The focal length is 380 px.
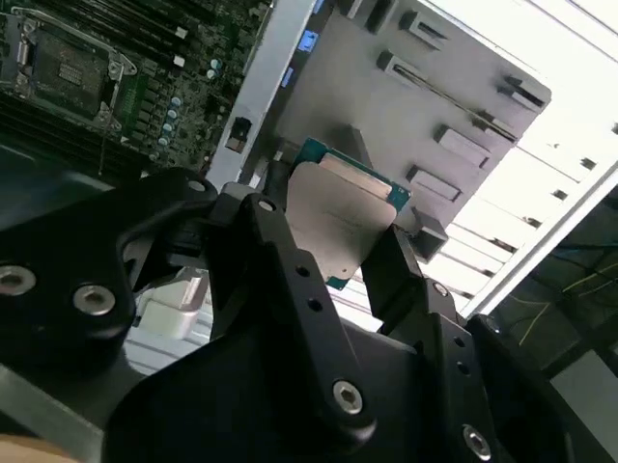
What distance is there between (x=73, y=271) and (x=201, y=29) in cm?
31.2

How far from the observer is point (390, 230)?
0.15 meters

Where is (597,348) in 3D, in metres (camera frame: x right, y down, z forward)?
(1.075, 0.443, 1.402)

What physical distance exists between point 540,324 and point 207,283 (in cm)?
168.6

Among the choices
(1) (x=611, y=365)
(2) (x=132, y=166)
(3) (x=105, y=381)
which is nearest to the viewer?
(3) (x=105, y=381)

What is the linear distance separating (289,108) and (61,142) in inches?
8.78

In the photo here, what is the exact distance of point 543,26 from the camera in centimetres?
32.9

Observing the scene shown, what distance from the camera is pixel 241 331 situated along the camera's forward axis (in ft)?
0.25

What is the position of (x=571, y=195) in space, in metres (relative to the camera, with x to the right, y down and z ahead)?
(0.286, -0.037, 0.411)

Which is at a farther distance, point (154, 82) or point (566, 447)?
point (154, 82)

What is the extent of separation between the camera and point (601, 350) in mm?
1380

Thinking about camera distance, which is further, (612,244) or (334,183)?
(612,244)

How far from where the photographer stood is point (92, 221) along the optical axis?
76 millimetres

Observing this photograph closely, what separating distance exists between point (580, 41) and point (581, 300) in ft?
4.99

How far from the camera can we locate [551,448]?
0.08m

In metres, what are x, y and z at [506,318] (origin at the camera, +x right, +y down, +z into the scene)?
(0.815, 0.367, 1.555)

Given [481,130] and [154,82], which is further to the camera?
[481,130]

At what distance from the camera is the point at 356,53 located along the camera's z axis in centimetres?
33.5

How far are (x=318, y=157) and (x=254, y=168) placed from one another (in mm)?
258

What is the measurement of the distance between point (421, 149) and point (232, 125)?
9.09 inches

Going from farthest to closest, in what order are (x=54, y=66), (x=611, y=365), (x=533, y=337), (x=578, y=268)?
(x=533, y=337) → (x=578, y=268) → (x=611, y=365) → (x=54, y=66)

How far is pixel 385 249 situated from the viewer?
145 mm

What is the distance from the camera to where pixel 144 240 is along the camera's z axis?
85 mm
